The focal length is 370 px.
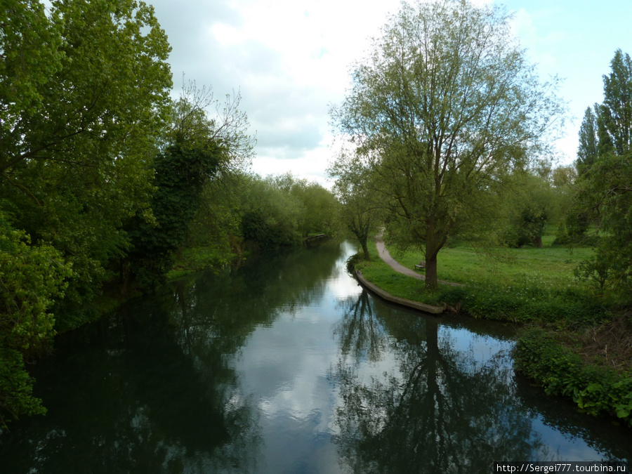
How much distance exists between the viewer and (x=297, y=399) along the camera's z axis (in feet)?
30.0

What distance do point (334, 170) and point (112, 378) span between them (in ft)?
44.2

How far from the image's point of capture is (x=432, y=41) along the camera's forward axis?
1590 cm

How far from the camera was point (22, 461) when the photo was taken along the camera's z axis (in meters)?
6.83

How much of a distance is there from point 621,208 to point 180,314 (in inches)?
674

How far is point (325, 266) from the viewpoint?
34688 mm

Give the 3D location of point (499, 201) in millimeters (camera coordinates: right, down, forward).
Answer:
(8064, -1542, 16047)

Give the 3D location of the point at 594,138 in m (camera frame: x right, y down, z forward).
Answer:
(28.02, -9.90, 36.78)

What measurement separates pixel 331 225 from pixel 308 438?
2398 centimetres

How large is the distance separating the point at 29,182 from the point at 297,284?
1817 cm

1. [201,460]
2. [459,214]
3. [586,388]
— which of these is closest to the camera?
[201,460]

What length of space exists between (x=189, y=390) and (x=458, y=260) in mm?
23649

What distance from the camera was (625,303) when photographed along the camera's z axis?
1030 centimetres

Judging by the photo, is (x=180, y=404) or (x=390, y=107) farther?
(x=390, y=107)

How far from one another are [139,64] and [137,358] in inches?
354

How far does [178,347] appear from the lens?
42.9ft

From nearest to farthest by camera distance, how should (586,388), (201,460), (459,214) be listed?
(201,460) < (586,388) < (459,214)

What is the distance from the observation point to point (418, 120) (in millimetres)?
16312

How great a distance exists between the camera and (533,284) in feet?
52.8

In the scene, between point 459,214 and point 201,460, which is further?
point 459,214

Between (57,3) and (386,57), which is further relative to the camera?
(386,57)

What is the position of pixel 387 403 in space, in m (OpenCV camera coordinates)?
(1.78, 4.11, 9.02)

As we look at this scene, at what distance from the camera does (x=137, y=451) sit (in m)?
7.15
